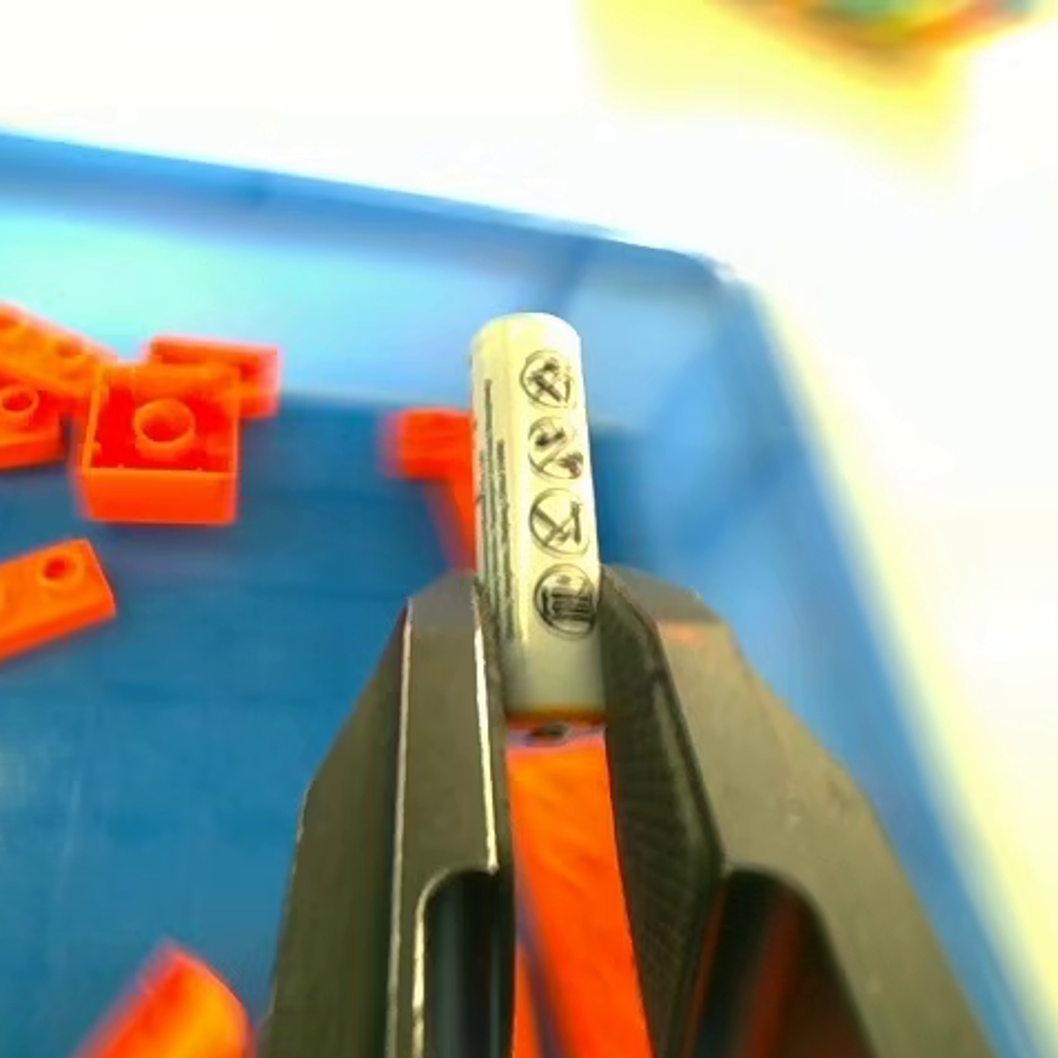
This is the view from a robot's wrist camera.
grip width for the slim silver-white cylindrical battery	1.3 cm
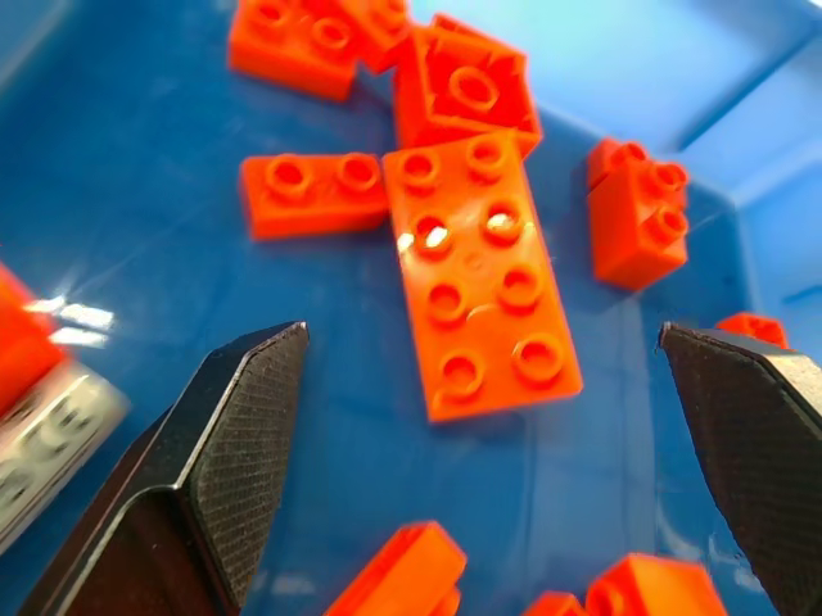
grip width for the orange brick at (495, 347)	3.1 cm
